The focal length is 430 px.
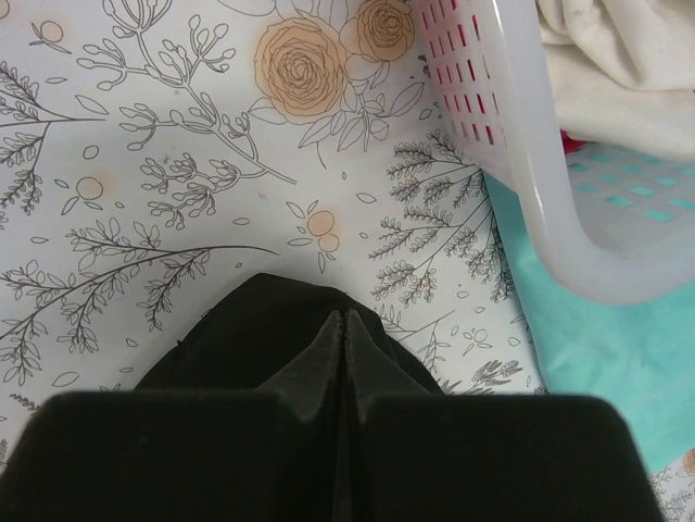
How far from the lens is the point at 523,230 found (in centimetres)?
20.4

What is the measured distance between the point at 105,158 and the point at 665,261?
0.632ft

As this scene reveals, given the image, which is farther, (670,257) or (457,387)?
(457,387)

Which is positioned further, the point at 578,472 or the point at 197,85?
the point at 197,85

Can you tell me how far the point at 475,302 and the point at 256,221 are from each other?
12.5 cm

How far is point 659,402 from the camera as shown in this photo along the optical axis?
0.28 metres

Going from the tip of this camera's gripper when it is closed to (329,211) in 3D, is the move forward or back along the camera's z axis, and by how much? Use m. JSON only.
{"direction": "forward", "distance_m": 0.046}

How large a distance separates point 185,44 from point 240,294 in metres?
0.10

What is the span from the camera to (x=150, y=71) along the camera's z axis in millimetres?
161

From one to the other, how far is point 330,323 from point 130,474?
0.332ft

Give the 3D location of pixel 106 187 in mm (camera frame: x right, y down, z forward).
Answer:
(-95, -31, 166)

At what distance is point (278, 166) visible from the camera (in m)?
0.18

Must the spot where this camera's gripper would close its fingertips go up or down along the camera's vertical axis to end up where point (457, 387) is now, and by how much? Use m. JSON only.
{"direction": "down", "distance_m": 0.051}

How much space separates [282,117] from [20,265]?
119 mm

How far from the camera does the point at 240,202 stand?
0.18m

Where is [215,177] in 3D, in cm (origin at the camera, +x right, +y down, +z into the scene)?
(-5.5, -3.7, 17.7)

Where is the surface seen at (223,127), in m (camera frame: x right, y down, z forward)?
(-0.051, -0.056, 0.173)

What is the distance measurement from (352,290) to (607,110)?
0.13m

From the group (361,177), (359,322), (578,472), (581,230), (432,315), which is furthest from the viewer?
(432,315)

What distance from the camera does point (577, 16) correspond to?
12.7cm

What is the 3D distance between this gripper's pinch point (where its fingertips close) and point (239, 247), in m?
0.07

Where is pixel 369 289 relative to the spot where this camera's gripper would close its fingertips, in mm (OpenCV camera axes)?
(12, -7, 62)

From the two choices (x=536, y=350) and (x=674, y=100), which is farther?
(x=536, y=350)

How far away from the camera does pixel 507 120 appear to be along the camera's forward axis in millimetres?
95

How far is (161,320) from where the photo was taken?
0.608ft

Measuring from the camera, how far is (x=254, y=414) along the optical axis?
1.32 inches

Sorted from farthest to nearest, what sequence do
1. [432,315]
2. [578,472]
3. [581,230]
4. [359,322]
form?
[432,315] > [359,322] > [581,230] > [578,472]
